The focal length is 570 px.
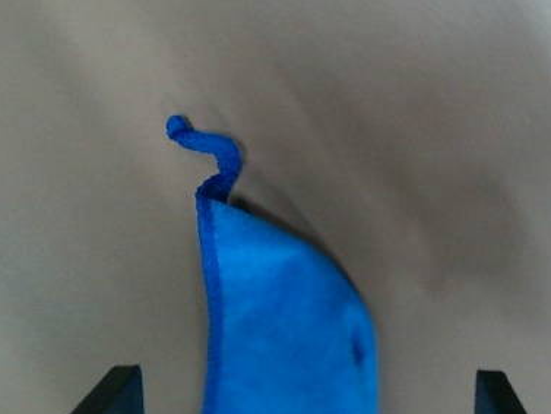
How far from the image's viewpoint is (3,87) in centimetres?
22.9

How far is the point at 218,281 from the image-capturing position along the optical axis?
20.9cm

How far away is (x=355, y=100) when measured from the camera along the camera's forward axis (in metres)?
0.191

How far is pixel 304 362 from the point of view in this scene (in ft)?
0.691

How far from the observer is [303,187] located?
20.6 cm

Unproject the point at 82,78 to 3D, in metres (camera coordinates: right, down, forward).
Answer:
(-0.071, -0.048, 0.219)

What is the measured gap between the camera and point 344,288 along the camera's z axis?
0.666 ft

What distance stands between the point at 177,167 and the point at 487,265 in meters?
0.119

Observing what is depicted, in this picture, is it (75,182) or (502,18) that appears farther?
(75,182)

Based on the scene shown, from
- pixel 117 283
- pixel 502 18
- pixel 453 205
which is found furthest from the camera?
pixel 117 283

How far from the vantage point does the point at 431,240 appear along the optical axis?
0.198 m

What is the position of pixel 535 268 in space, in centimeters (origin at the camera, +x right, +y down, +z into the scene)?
(9.1, 2.2, 19.0)

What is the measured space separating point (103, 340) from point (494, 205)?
0.557ft

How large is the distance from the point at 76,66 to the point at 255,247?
9.5 centimetres

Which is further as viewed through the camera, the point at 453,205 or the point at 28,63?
the point at 28,63

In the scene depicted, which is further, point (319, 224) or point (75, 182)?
point (75, 182)

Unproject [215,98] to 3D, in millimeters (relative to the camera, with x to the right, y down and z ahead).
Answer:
(-21, -39, 206)

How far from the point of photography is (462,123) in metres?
0.183

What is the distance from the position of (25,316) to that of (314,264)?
0.449ft

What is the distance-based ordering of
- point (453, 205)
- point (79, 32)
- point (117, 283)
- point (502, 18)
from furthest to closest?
point (117, 283), point (79, 32), point (453, 205), point (502, 18)

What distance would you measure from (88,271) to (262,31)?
0.122m

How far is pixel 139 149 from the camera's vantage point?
22.1 cm

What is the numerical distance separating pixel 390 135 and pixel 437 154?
17 millimetres
